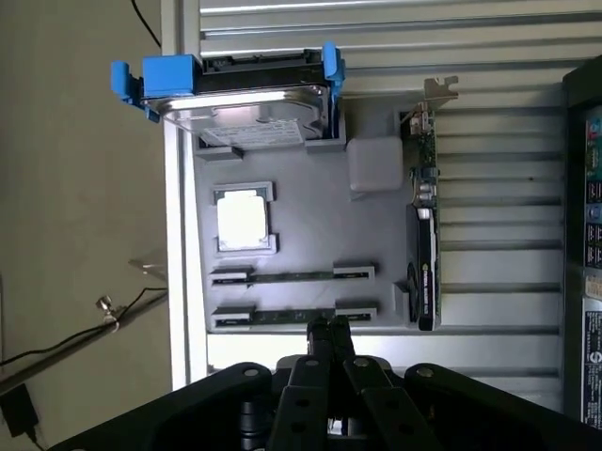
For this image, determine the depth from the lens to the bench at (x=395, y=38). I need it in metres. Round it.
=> 0.33
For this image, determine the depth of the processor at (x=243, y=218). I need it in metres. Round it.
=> 0.33
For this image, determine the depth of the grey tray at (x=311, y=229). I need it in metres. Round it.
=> 0.34
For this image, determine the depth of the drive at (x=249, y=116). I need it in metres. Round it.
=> 0.22
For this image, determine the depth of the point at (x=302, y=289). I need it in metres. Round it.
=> 0.34
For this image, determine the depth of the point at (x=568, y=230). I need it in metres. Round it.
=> 0.31
